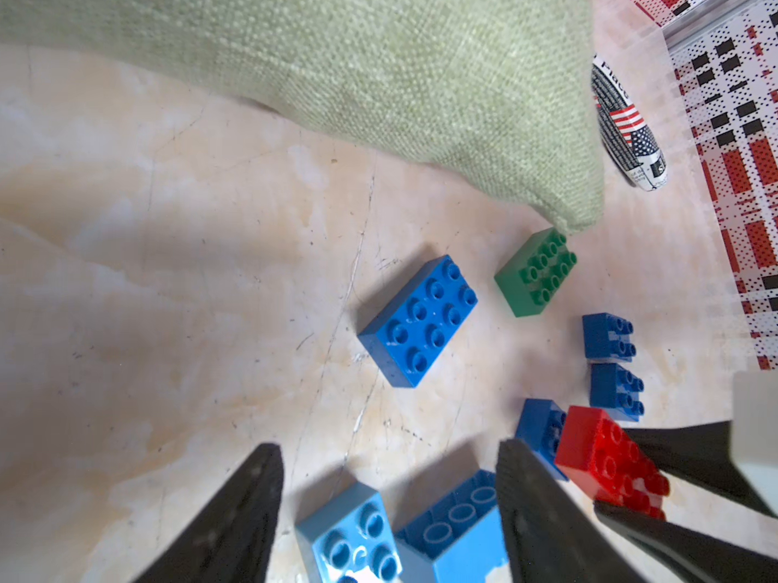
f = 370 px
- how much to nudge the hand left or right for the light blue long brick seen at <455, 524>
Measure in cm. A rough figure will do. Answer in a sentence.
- Seen from the wrist camera, the light blue long brick seen at <455, 524> is offset from the fingertips by 3 cm to the right.
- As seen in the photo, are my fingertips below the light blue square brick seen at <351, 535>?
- No.
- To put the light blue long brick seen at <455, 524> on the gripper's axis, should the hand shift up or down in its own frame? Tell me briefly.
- Shift down.
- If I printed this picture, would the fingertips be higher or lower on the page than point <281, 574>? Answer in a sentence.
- The fingertips are higher in the picture.
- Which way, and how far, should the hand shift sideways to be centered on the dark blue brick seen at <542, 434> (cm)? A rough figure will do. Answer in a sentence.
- Laterally, the dark blue brick seen at <542, 434> lies away from the gripper tips by 9 cm to the right.
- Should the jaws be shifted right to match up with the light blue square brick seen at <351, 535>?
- No.
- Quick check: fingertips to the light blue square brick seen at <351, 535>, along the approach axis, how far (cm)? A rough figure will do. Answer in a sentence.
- Counting only the direction the gripper points, the light blue square brick seen at <351, 535> is ahead of the jaw tips by 2 cm.
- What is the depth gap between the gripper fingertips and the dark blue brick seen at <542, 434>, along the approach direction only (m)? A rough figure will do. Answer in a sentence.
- Measured along the approach axis, the fingertips are short of the dark blue brick seen at <542, 434> by 0.09 m.
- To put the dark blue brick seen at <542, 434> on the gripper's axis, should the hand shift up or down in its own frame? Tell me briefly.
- Go down.
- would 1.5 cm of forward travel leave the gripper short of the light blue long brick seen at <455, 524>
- Yes.
